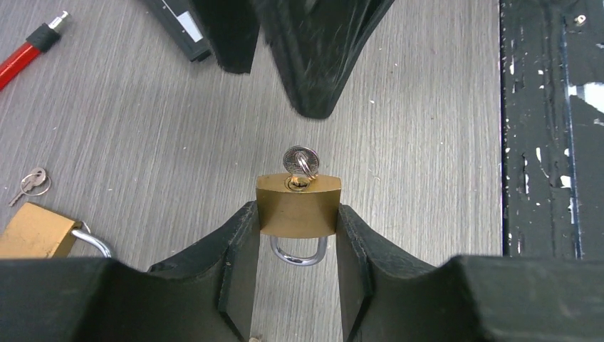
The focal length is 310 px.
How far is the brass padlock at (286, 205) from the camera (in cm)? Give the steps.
True span: about 3.6 cm
Endpoints: (257, 205), (338, 205)
Span in the image = 338 - 257 = 81 px
Distance from the camera = focal length * true span / span in the image = 310 * 3.6 / 81 = 13.8 cm
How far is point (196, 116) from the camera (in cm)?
30.4
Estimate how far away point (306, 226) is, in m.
0.140
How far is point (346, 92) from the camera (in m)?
0.309
